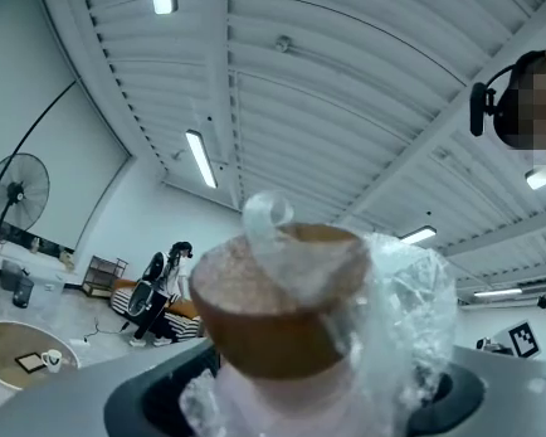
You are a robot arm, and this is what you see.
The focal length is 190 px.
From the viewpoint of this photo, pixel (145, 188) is 3.853 m away.
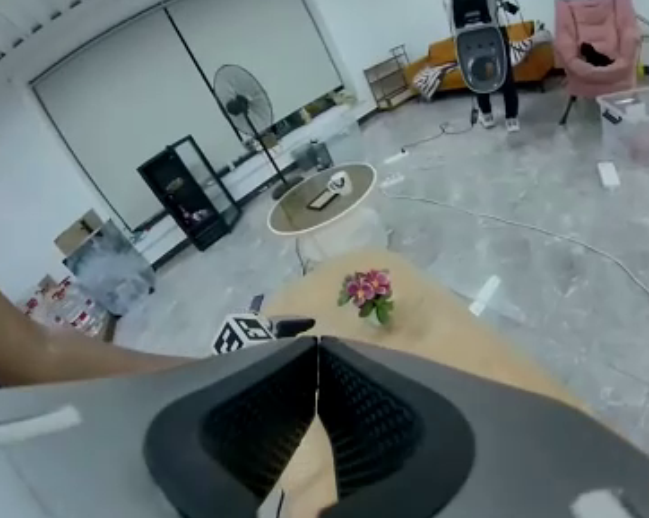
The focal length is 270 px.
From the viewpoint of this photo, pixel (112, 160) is 2.489 m away.
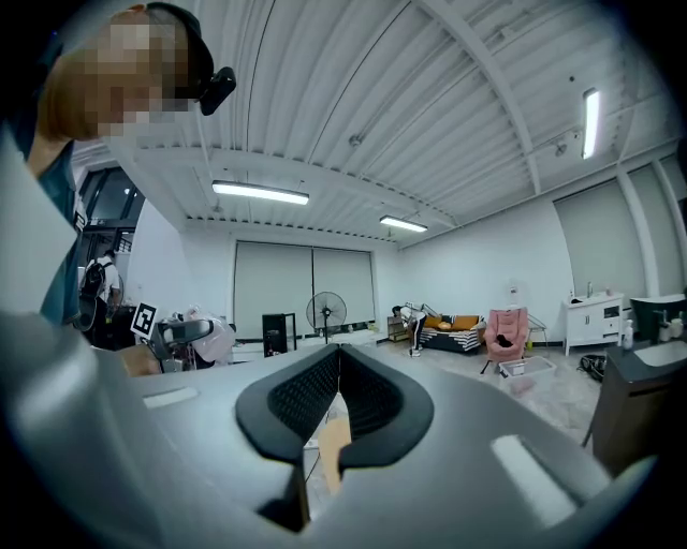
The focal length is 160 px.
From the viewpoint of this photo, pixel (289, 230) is 3.605 m away.
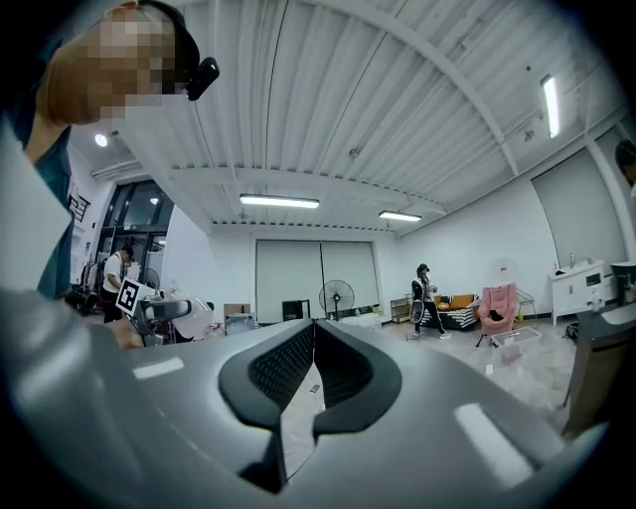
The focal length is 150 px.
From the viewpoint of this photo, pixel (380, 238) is 4.763 m away.
